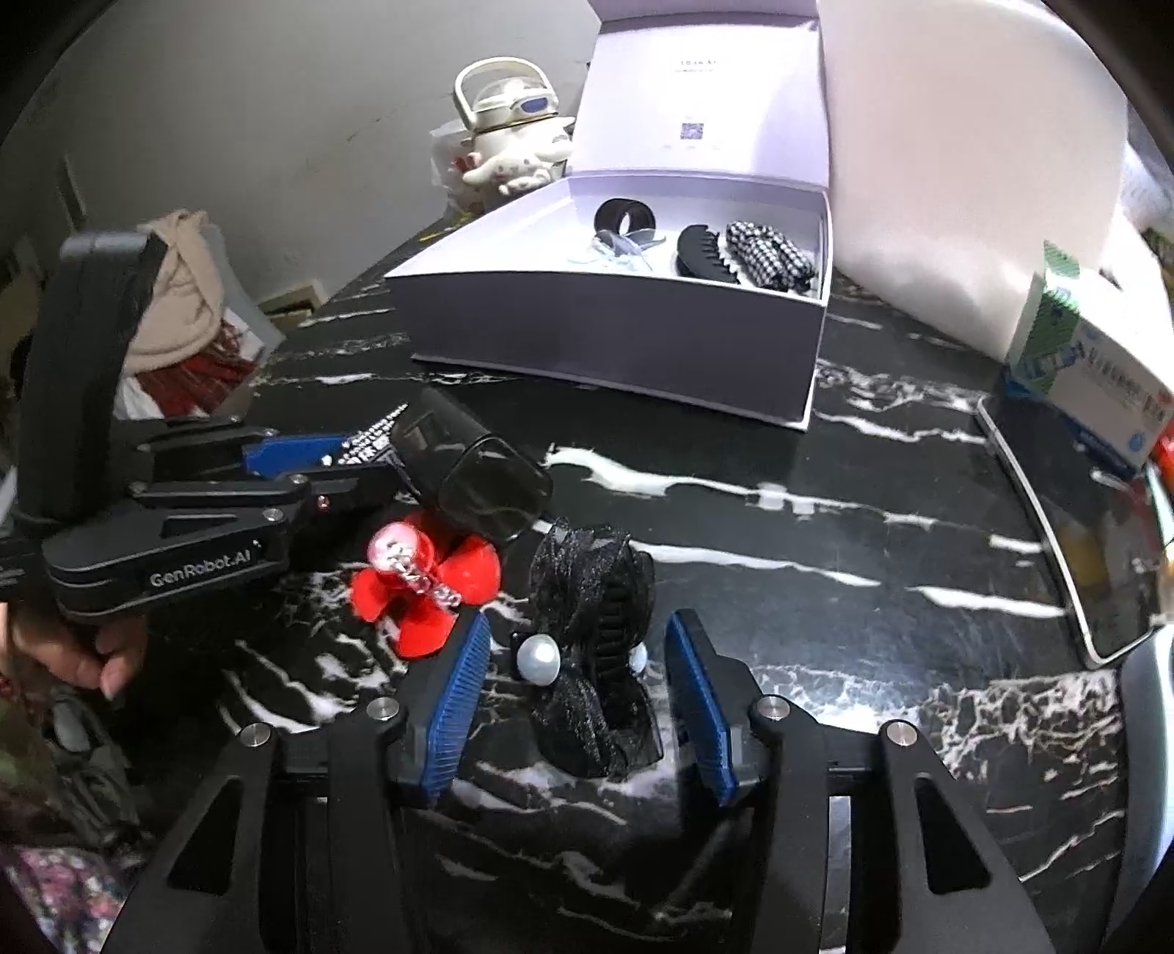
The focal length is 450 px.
hey which is further back, the open lavender box or the smoky translucent case
open lavender box
How far is the open lavender box at x=609, y=331 away from the red flower clip at x=417, y=580? In cm, please. Digits only.
12.6
hey which is further back, the red flower clip or the checked bow
checked bow
Check the length of the smoky translucent case. In cm, please. Digits only.
5.8
